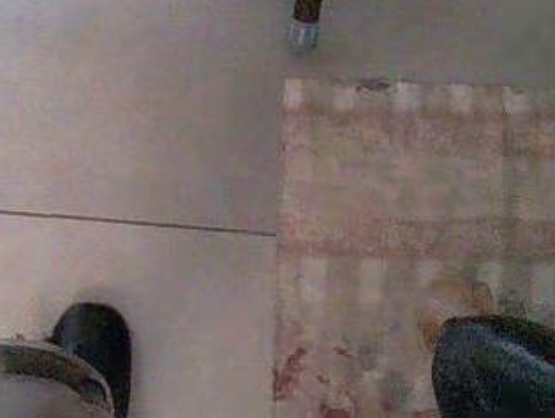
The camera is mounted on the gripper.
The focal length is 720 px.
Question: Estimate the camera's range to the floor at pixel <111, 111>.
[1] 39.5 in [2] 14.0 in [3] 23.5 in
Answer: [3]

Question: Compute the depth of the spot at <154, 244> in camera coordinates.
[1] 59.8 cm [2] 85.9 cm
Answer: [1]

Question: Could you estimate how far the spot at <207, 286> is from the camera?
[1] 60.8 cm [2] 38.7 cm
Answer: [1]

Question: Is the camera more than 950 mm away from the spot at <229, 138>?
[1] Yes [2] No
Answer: [2]

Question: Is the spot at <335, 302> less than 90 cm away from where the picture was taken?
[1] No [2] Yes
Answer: [2]

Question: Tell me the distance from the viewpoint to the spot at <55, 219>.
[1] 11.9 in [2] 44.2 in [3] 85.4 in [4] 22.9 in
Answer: [4]

